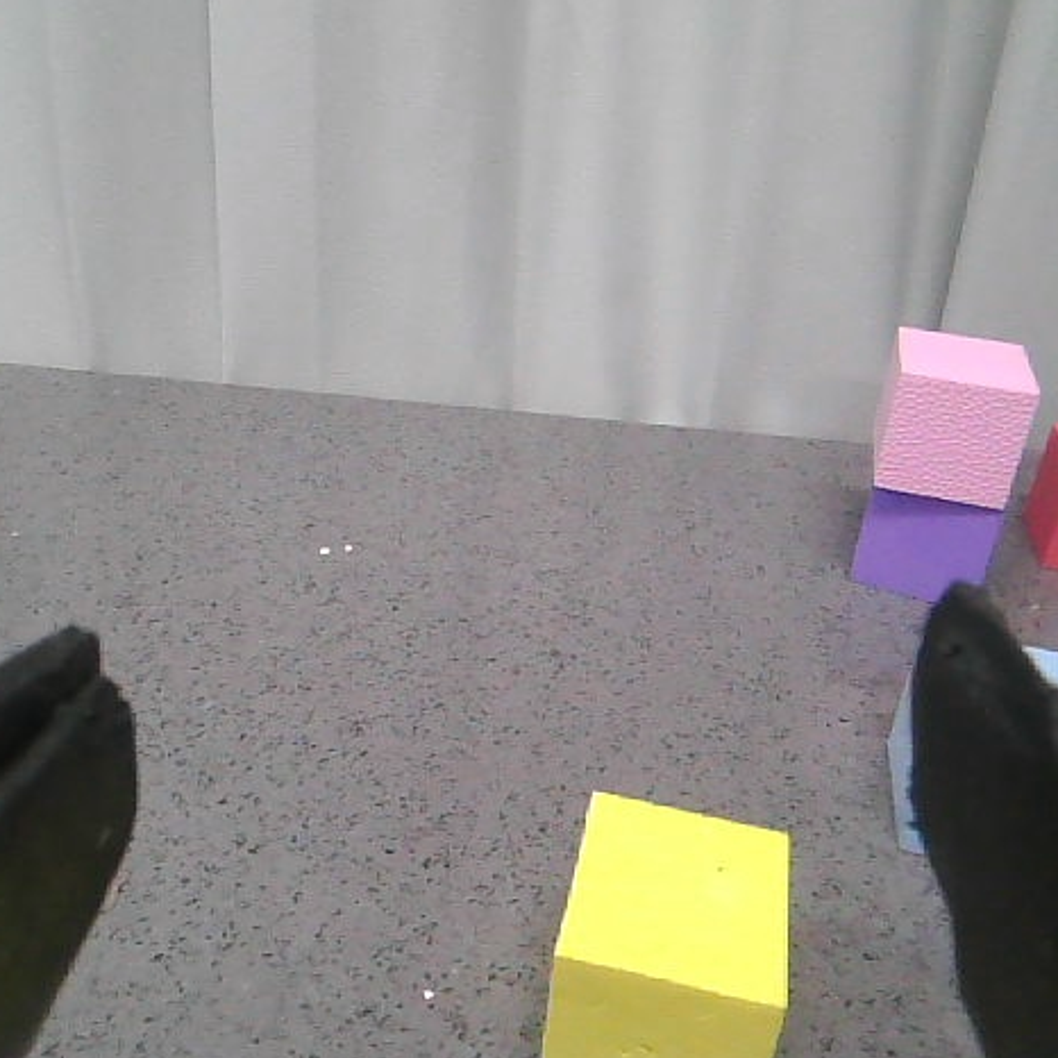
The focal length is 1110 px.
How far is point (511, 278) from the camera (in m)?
0.680
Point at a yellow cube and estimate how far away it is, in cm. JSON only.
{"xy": [673, 952], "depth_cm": 29.1}
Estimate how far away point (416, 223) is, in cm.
66.2
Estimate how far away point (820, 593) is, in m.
0.557
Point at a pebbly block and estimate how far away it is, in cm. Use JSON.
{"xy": [961, 396], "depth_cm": 50.2}
